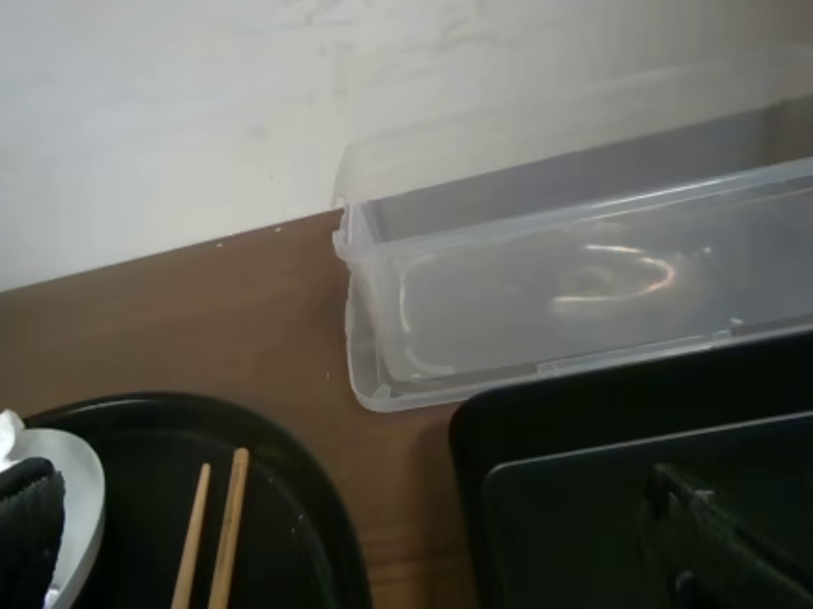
Which way is the round black tray at x=154, y=434 from the fingertips, left or right, and how far, in meters?

Roughly 0.122m left.

What is the remaining forward travel for the fingers to reach the round black tray at x=154, y=434, in meters?

0.231m in the pointing direction.

